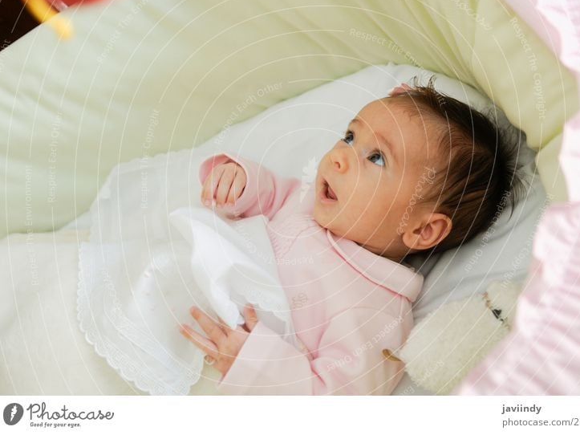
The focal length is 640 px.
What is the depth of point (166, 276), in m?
0.557
